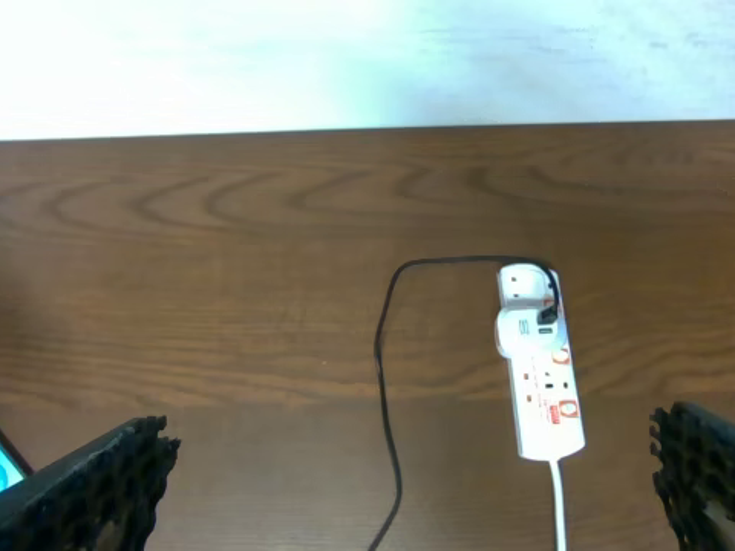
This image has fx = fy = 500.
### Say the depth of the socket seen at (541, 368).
From where the picture was taken, the socket seen at (541, 368) is about 50.5 cm away.

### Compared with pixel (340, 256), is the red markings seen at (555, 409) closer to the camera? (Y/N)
Y

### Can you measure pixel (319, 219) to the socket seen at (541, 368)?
As the crow flies, pixel (319, 219) to the socket seen at (541, 368) is 31.1 cm.

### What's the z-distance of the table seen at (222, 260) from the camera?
The table seen at (222, 260) appears at a camera distance of 60.7 cm.

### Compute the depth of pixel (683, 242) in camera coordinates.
Pixel (683, 242) is at a depth of 57.1 cm.

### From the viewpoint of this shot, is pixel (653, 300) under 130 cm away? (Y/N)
Y

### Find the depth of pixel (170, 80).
The camera sees pixel (170, 80) at a depth of 58.1 cm.

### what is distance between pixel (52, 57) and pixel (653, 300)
The direct distance between pixel (52, 57) and pixel (653, 300) works out to 71.7 cm.

